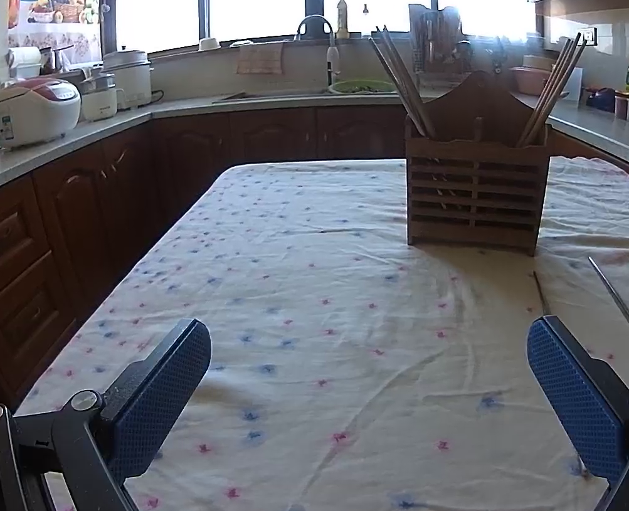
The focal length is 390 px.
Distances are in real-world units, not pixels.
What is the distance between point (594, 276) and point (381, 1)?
2.00 m

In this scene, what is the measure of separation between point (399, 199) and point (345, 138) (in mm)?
968

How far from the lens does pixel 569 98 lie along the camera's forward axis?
111.1 centimetres

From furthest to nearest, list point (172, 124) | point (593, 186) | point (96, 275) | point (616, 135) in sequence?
1. point (172, 124)
2. point (96, 275)
3. point (616, 135)
4. point (593, 186)

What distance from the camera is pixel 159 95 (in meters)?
1.87

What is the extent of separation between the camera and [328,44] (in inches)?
67.46

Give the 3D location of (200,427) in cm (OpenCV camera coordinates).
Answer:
(-7.1, 10.5, 21.3)

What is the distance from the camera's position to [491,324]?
0.28m

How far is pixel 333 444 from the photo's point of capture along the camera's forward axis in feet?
0.66

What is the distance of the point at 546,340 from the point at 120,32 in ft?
8.70

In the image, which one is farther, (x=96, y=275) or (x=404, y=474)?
(x=96, y=275)

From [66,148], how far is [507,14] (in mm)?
2164

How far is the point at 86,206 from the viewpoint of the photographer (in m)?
1.09

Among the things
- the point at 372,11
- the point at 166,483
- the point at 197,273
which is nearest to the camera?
the point at 166,483

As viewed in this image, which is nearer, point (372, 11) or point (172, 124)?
point (172, 124)

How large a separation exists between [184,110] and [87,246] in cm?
67.0

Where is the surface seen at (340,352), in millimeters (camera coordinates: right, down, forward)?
(17, 69, 268)

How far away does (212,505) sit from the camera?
16.5 cm

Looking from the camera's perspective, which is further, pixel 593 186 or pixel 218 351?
pixel 593 186

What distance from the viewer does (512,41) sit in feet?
5.19

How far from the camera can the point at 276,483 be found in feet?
0.58

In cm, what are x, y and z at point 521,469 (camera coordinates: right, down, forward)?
(10.4, 11.9, 16.3)

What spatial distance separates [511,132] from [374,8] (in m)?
1.84
